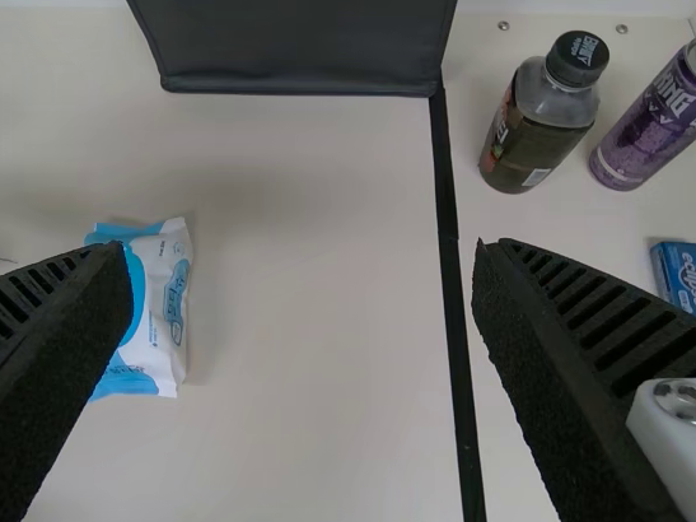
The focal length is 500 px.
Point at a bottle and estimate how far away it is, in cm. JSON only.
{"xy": [547, 111], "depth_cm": 38.4}
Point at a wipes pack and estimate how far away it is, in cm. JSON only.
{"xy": [146, 366], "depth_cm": 38.2}
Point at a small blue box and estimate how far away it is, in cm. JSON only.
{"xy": [681, 261], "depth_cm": 44.5}
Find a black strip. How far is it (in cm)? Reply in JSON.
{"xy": [471, 484], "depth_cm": 38.6}
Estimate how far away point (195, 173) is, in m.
0.50
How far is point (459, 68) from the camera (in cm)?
55.8
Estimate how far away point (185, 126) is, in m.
0.52
